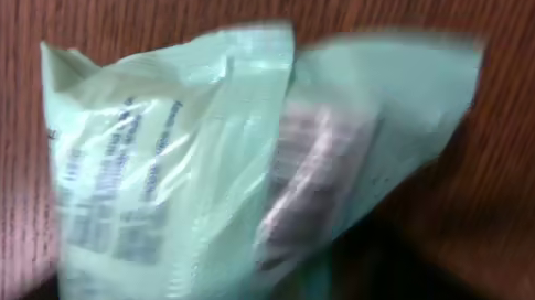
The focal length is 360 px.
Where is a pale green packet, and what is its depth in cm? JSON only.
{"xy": [162, 119], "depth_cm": 5.6}
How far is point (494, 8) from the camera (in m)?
0.08
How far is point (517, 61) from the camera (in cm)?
8.7
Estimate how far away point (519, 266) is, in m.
0.10
